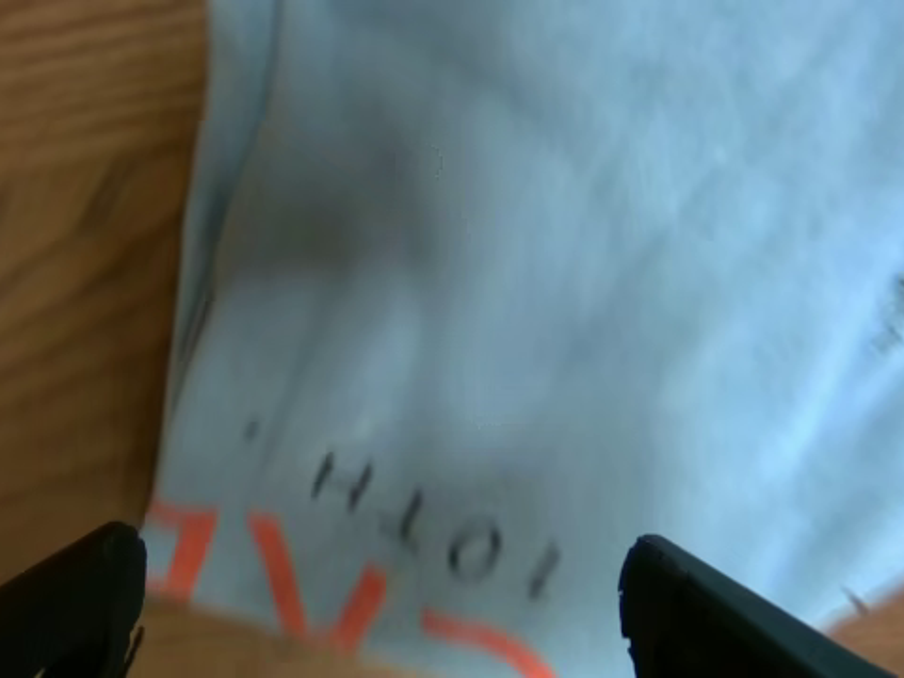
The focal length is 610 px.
Q1. What lateral offset separates the grey garment located at (588, 234) from the gripper's fingertips?
A1. Right 4.8cm.

Q2. Q: Based on the wrist camera image, which vertical direction must the end effector shift to point directly at the grey garment located at (588, 234)?
A2. Up.

Q3. Along the line the hand is pointing, how far ahead of the fingertips does the grey garment located at (588, 234) lie?
A3. 7.0cm.

